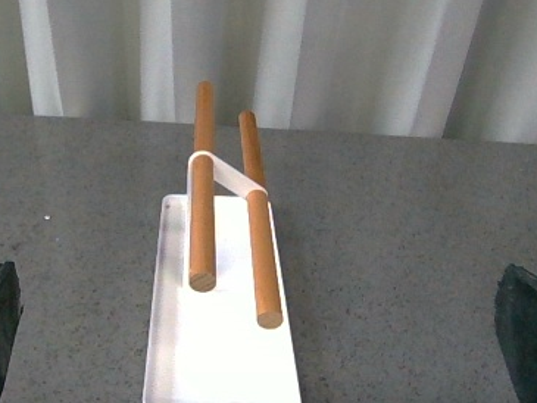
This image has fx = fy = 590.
**Question:** Question for the scene: gripper goes 10 cm ahead in its facing direction — is the white tray at [219, 368] still beyond it?
**Answer:** Yes

**Question:** Please tell me if, in the camera image, the end effector must shift up or down to be aimed at the white tray at [219, 368].
**Answer:** down

